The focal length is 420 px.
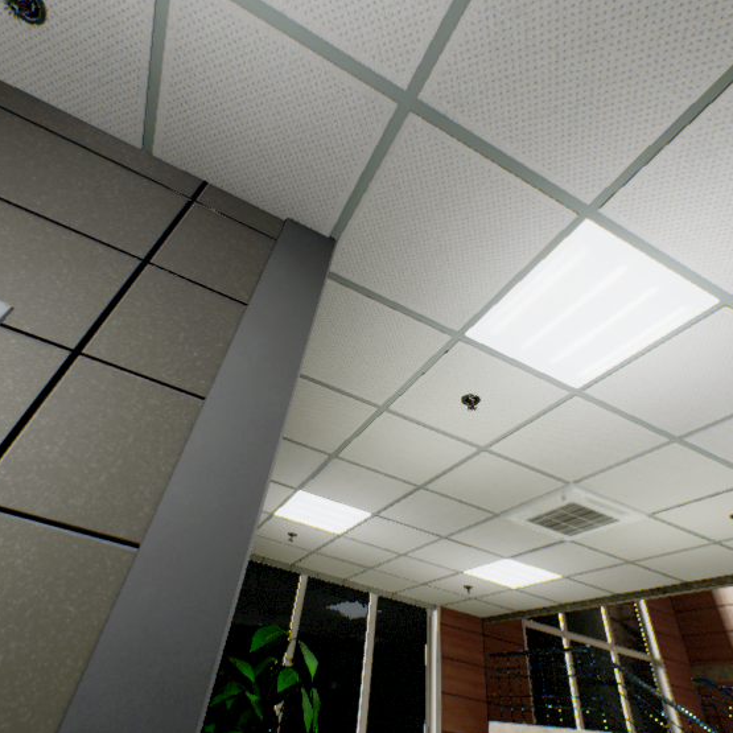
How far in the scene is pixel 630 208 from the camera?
1.99m

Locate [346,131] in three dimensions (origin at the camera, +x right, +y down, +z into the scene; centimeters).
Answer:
(-9, -105, 186)

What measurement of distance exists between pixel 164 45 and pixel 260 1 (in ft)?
1.50

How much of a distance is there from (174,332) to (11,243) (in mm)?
629

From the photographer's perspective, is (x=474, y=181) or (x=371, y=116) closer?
(x=371, y=116)

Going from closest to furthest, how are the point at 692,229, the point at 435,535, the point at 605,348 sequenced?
the point at 692,229
the point at 605,348
the point at 435,535

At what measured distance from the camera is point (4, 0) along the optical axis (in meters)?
1.60

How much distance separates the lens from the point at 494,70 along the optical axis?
5.36 feet

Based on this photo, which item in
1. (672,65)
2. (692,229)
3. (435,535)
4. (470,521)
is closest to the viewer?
(672,65)

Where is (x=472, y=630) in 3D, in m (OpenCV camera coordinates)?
(1.99, 4.99, 8.20)

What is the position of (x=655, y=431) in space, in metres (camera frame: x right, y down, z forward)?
(2.19, 0.48, 3.29)

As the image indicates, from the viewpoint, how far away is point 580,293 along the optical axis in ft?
7.85

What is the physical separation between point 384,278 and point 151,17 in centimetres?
154

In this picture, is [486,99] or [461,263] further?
[461,263]

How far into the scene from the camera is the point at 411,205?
2093 mm

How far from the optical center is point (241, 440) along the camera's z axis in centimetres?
142

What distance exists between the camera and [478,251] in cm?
225

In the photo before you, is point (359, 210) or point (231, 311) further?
point (359, 210)

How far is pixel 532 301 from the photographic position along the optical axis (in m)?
2.47

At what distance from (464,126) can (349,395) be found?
2.11 metres

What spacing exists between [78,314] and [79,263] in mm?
243

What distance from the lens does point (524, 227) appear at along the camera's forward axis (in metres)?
2.12

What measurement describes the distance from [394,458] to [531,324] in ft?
6.56
